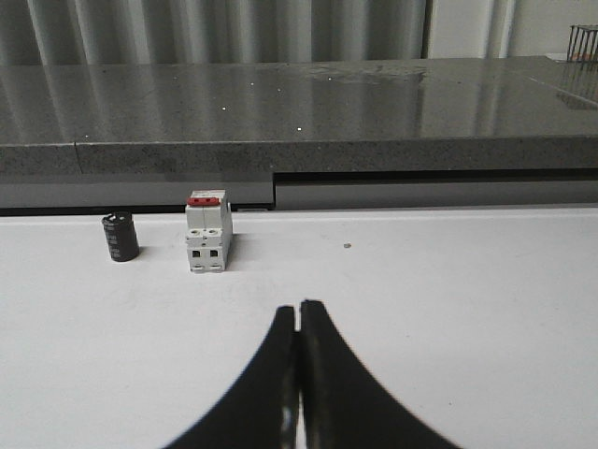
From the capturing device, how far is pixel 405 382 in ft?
1.11

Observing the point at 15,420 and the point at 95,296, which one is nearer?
the point at 15,420

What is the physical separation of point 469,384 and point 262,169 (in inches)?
12.99

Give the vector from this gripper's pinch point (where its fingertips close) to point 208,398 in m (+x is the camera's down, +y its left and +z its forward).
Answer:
(0.100, 0.065, 0.215)

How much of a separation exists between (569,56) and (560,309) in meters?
0.84

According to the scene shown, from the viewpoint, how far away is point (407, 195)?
598mm

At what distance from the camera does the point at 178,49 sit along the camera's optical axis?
3.512 ft

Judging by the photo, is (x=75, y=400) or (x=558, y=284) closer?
(x=75, y=400)

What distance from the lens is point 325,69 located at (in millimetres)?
975

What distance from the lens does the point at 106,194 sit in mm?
591

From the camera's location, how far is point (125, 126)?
1.982 feet

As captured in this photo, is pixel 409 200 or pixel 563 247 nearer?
pixel 563 247

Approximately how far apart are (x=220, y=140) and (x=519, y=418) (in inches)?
16.00

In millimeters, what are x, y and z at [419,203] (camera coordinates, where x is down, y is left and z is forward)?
(-14, -161, 603)

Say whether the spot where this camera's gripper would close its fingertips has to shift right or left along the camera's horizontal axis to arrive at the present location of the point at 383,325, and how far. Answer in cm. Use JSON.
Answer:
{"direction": "right", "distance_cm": 7.2}

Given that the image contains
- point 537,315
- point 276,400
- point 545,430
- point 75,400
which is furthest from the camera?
point 537,315

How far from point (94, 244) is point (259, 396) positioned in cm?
50.4

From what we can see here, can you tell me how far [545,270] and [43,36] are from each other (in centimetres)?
108.6

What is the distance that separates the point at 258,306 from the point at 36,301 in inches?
8.17

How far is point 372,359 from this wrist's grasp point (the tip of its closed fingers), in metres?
0.26

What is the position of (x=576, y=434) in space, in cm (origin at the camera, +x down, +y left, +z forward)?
(14.2, -18.0, 29.8)

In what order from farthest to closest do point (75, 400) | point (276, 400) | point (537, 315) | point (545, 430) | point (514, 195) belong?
point (514, 195) > point (537, 315) > point (75, 400) > point (545, 430) > point (276, 400)

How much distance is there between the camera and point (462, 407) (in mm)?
319

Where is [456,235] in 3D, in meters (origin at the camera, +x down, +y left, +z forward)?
(0.025, -0.184, 0.530)

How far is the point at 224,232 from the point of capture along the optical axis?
48.2cm

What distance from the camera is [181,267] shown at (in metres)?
0.48

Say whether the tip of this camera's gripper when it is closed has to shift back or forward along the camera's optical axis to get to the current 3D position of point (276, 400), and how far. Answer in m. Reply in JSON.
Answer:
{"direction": "back", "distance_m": 0.044}
